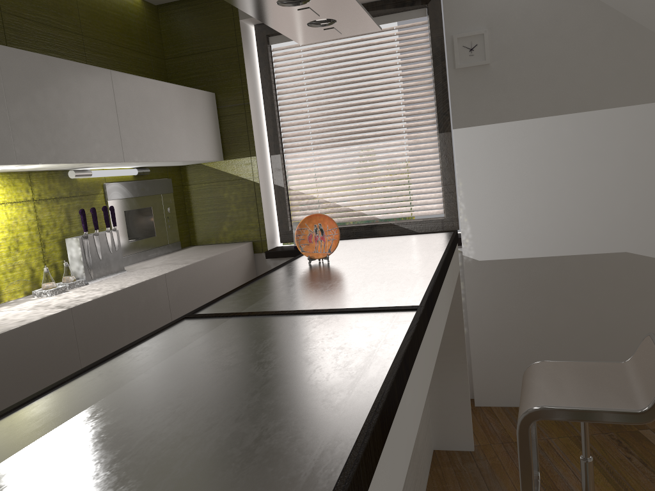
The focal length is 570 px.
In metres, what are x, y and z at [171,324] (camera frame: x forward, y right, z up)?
(1.47, -0.40, -0.21)

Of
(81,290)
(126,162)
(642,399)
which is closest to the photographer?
(642,399)

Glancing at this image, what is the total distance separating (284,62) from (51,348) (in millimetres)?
12030

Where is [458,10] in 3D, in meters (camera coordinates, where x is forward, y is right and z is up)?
(3.09, 0.71, 1.28)

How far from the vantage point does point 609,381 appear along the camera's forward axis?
177cm

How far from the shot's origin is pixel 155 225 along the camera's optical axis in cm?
347

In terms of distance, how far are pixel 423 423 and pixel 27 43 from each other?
2536 millimetres

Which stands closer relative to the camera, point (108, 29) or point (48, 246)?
point (48, 246)

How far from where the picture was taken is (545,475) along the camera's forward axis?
260 centimetres

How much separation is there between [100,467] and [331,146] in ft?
10.3

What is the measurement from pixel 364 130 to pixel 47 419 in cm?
298

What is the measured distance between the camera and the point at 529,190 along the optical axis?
313 cm

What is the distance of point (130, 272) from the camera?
2915 mm

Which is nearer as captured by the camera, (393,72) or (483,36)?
(483,36)

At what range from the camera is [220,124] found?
3.68 metres

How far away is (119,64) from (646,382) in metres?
3.02

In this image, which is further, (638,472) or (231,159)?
(231,159)

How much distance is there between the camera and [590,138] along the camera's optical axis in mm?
3010

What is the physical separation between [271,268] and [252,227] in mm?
294

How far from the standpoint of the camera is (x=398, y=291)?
5.20 feet

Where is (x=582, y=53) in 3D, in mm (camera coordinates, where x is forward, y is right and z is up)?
(2959, 1329, 1003)

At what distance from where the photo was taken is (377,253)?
91.5 inches

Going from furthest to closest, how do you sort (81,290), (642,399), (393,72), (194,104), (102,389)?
(393,72) > (194,104) > (81,290) > (642,399) > (102,389)
